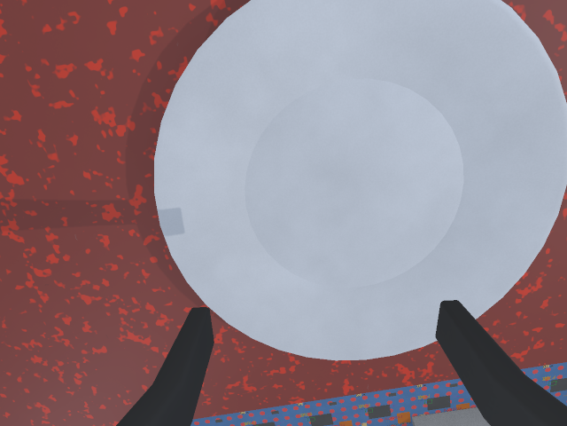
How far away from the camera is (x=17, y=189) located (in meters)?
0.207

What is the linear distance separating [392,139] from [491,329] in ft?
0.532

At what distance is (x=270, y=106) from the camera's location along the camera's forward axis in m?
0.183

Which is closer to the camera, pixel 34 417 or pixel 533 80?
pixel 533 80

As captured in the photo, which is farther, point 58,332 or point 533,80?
point 58,332

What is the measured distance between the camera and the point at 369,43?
168mm

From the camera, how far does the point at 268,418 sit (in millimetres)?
1444

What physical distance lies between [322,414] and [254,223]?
150.0cm

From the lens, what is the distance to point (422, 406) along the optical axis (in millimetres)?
1415

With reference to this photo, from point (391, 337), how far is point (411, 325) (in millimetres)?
16

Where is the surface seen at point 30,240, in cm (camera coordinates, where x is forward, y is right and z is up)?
(22.0, -16.4, -1.8)

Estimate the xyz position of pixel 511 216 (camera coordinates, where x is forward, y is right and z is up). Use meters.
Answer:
(0.198, 0.133, -0.002)

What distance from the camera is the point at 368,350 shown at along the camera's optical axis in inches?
9.01

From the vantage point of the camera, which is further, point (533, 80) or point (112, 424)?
point (112, 424)

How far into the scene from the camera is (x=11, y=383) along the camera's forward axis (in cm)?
26.6

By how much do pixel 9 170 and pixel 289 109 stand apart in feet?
0.562

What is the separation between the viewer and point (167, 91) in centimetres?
18.6
